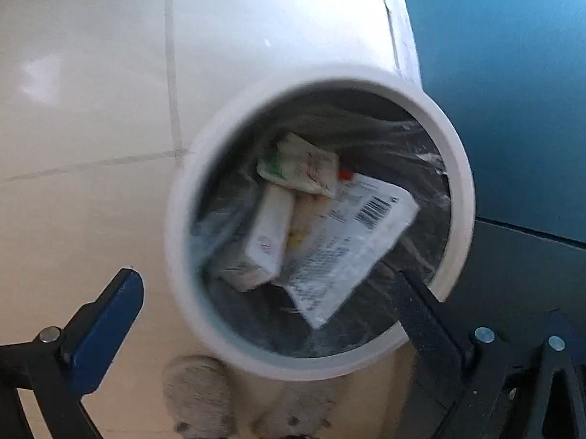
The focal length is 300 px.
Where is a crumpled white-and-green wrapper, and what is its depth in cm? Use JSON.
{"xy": [303, 164], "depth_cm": 32.7}
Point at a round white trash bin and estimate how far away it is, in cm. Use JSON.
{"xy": [461, 164], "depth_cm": 20.5}
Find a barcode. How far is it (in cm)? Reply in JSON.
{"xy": [373, 212], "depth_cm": 27.3}
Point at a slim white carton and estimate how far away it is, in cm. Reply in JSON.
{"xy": [263, 237], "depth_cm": 26.8}
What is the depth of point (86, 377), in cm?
6.3
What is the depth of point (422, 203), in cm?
26.1
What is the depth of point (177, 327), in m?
0.460
